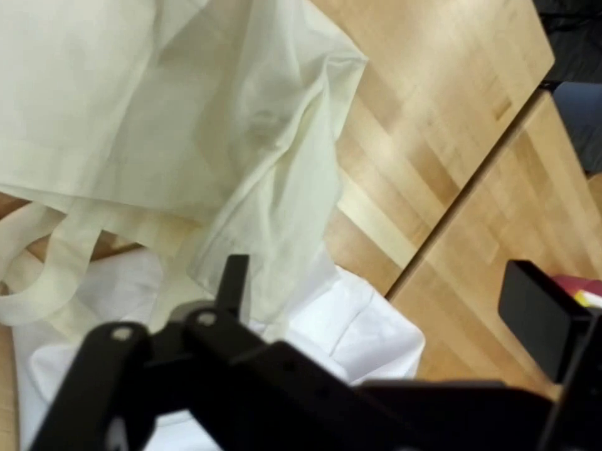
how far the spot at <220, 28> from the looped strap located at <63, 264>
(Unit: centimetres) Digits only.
17.8
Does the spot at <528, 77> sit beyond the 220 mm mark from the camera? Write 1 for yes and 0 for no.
1
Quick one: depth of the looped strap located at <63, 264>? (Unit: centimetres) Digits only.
29.4
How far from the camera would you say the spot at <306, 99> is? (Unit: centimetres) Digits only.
27.7
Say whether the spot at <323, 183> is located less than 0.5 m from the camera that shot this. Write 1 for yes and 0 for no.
1
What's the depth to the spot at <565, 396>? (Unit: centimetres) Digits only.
8.3
